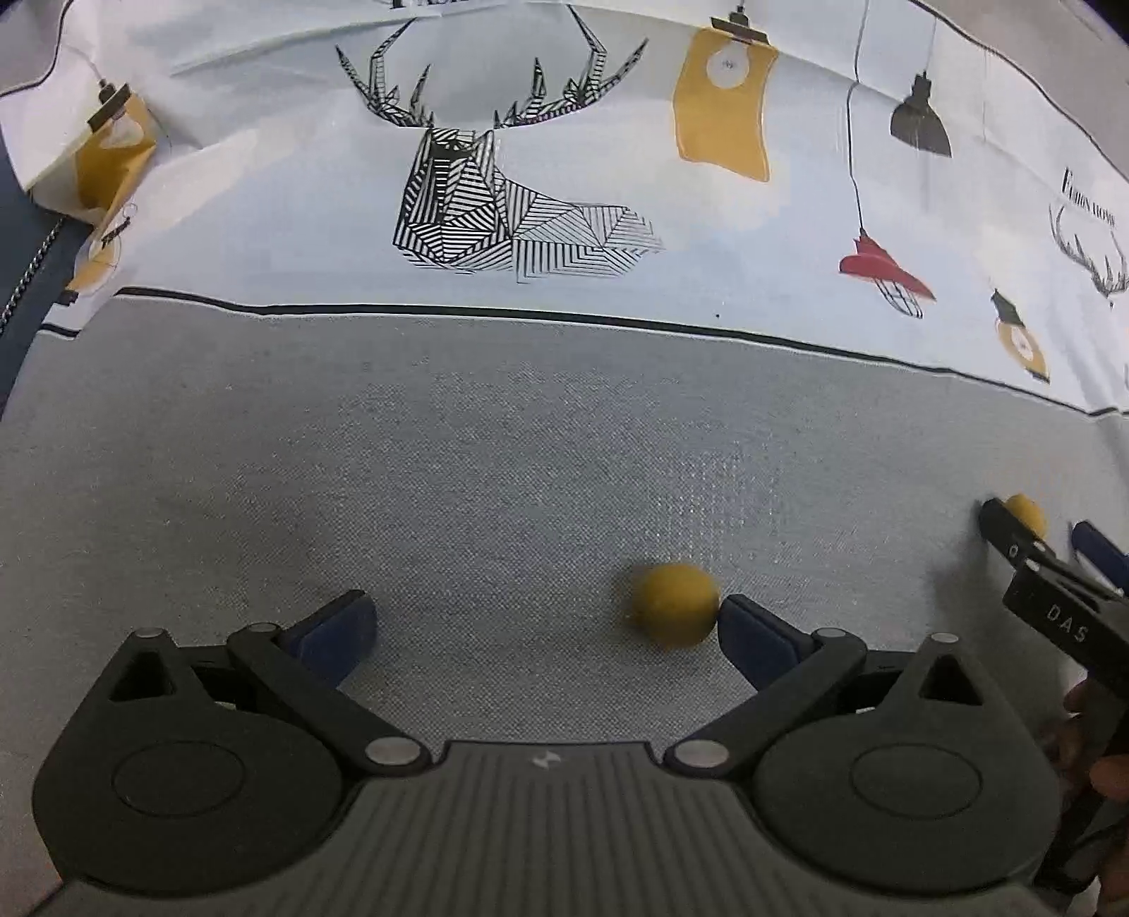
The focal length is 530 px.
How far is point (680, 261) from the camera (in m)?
0.23
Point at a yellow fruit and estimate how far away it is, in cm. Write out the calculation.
Location: (674, 604)
Edges: (672, 648), (677, 562)
Size in the image = √((677 - 672)² + (648 - 562)²) = 86 px
Actual size ≈ 2.6 cm
Depth = focal length · actual size / size in the image = 530 · 2.6 / 86 = 16.0 cm
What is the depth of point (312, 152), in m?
0.23
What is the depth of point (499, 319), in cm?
20.0
